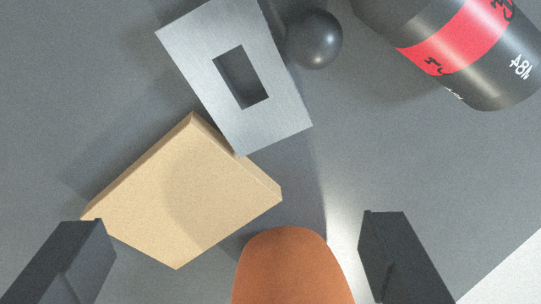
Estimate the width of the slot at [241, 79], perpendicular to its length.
23 mm.

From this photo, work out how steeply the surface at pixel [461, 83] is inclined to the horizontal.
49°.

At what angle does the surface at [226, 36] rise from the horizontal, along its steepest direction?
0°.

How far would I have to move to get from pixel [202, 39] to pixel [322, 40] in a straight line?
78 mm.

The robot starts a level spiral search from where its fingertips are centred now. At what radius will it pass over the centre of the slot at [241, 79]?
7 mm.

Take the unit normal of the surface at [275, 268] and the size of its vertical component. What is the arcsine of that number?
4°.

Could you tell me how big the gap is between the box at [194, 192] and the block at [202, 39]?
4 mm.

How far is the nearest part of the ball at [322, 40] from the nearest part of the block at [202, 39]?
4 mm.

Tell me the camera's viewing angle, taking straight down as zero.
35°.

